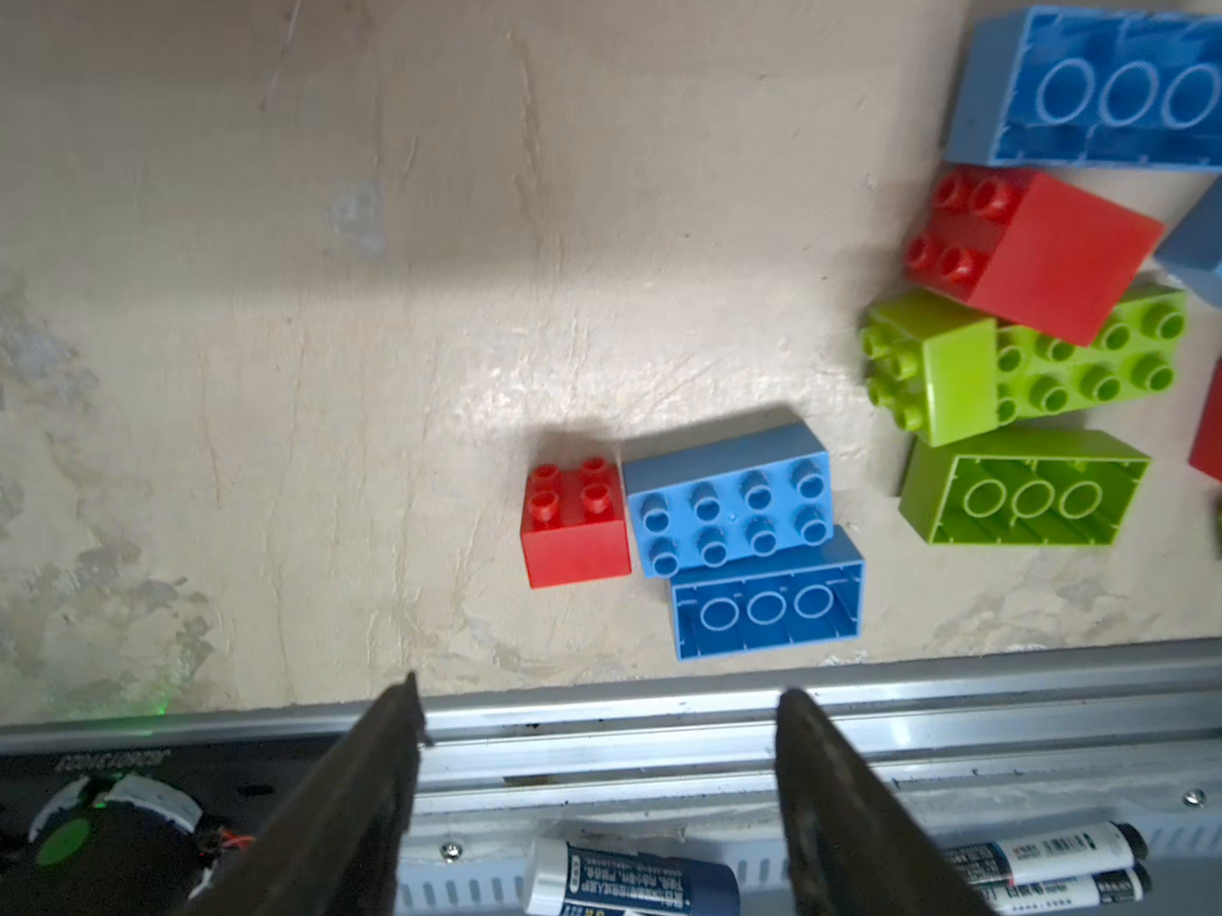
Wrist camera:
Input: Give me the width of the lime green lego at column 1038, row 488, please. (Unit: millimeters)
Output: 37 millimetres
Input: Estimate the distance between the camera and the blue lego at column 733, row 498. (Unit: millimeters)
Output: 178 millimetres
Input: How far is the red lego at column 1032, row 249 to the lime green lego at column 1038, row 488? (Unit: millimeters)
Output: 84 millimetres
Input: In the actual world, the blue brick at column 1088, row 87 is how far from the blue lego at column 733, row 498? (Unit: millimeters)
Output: 131 millimetres
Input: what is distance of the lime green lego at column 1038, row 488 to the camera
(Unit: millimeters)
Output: 183 millimetres
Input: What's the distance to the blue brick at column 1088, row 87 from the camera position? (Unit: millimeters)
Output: 135 millimetres
